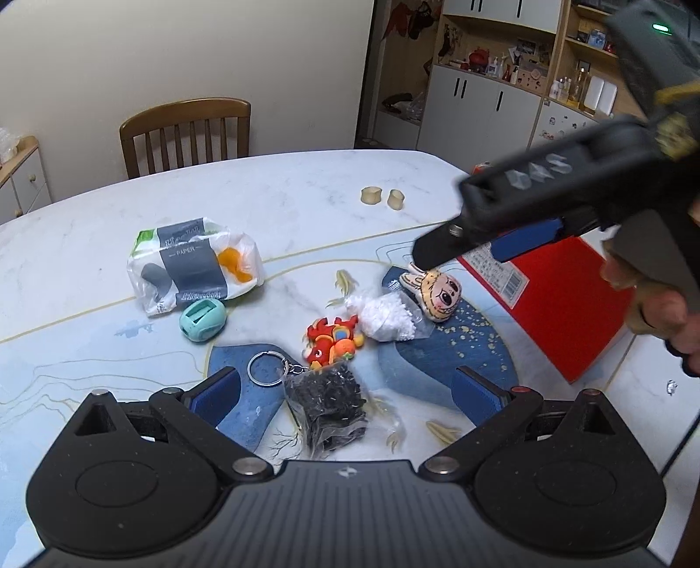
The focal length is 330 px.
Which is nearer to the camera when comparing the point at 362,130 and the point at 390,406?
the point at 390,406

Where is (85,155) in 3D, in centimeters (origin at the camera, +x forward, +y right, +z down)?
(77.6, -89.0, -46.1)

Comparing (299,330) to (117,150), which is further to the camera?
(117,150)

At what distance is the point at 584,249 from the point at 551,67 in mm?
2088

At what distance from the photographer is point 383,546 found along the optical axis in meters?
0.038

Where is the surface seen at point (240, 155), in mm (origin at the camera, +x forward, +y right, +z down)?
(1042, -372, -477)

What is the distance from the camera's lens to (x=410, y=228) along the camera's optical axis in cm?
39.5

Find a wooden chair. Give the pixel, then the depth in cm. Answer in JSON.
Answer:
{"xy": [186, 111], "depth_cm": 85.4}

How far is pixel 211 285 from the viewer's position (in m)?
0.252

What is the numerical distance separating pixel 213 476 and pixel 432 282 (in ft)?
0.802

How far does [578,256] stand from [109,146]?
1.251 m

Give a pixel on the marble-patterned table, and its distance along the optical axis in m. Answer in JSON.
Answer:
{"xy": [271, 192], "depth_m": 0.426}

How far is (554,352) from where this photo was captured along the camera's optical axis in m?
0.249

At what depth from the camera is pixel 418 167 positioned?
57.8 centimetres

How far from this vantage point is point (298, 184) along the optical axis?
1.491 ft

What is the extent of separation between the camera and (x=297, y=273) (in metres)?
0.306

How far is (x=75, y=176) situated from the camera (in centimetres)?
79.2

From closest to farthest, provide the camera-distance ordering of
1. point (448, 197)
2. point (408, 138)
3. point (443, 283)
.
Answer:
point (443, 283) → point (448, 197) → point (408, 138)

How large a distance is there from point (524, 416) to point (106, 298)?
0.326 m

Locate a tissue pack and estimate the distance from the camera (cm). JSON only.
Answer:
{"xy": [192, 262], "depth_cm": 24.0}

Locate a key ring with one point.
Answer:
(265, 370)
